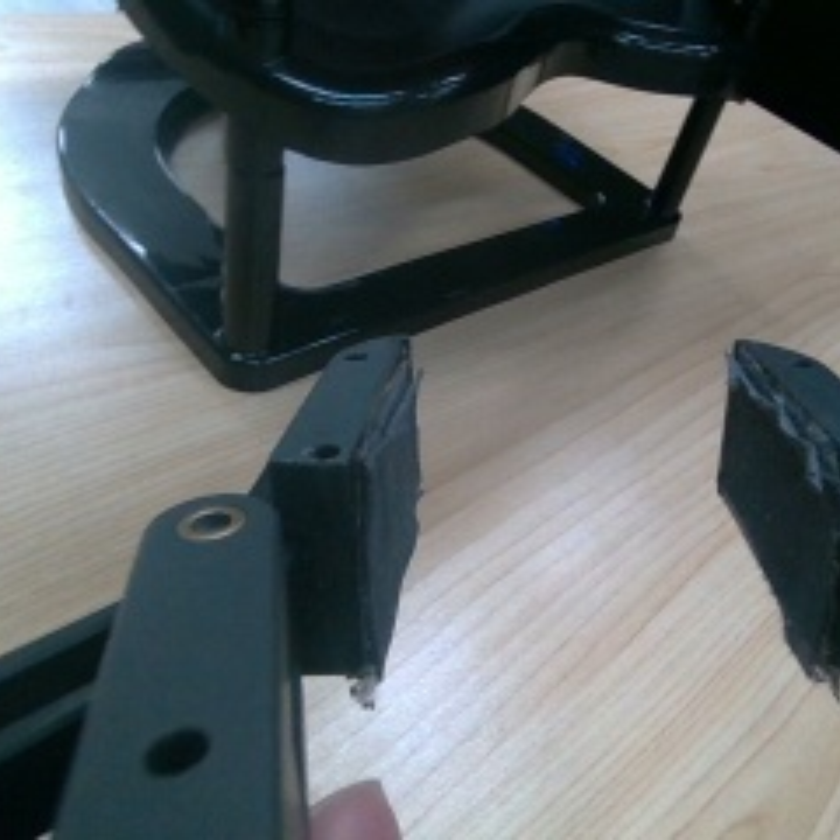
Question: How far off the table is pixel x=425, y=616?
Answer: It's 0.0 cm up.

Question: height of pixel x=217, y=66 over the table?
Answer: It's 10.4 cm up.

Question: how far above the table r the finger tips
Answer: I'd estimate 11.4 cm.

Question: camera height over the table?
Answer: The camera is at 18.7 cm.

